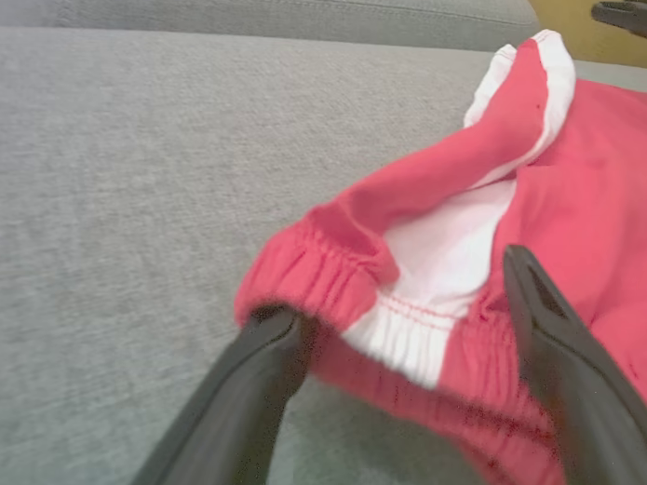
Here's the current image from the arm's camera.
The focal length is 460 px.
What's the distance from my viewpoint to the spot at column 247, row 49? -> ~229 mm.
I need to know which is nearer the camera, the spot at column 1, row 341 or the spot at column 370, row 103. -> The spot at column 1, row 341.
The spot at column 370, row 103 from the spot at column 247, row 49, distance? -> ~66 mm.
Which sits in front relative to the camera, the spot at column 159, row 284 or the spot at column 283, row 52? -> The spot at column 159, row 284.
Which lies at a shorter distance from the camera: the spot at column 34, row 439 or the spot at column 420, row 134? -> The spot at column 34, row 439.
I need the actual distance from the spot at column 159, row 284 to the spot at column 34, row 439, not the on-screen one. -> ~44 mm.
